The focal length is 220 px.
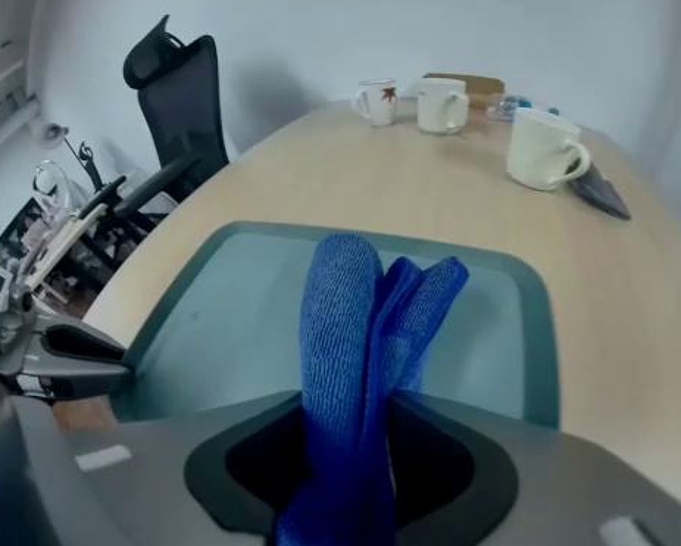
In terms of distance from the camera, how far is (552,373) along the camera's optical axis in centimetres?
9.4

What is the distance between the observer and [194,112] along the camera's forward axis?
1.871 ft

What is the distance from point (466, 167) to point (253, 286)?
314mm

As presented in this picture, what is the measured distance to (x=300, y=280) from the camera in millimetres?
196

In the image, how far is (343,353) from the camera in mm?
84

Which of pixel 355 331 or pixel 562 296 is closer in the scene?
pixel 355 331

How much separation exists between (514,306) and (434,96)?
0.378 m

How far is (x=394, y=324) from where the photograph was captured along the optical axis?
9.4 centimetres

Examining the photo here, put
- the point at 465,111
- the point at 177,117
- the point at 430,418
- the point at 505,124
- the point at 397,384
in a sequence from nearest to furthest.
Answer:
the point at 430,418
the point at 397,384
the point at 465,111
the point at 505,124
the point at 177,117

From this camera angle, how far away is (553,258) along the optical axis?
154mm

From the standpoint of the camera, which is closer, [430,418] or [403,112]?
[430,418]

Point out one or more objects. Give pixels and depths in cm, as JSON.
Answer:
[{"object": "cloth", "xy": [356, 327], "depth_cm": 9.1}, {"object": "tray", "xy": [234, 312], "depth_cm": 18.8}]

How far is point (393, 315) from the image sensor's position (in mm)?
96

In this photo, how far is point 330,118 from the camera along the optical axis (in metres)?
0.543

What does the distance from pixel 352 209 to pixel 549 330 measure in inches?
8.58

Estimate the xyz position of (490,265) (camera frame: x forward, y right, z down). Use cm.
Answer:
(16.0, 12.4, -0.7)

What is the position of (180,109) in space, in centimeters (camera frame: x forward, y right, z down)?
(58.4, -56.0, -56.5)

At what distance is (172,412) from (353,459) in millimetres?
161
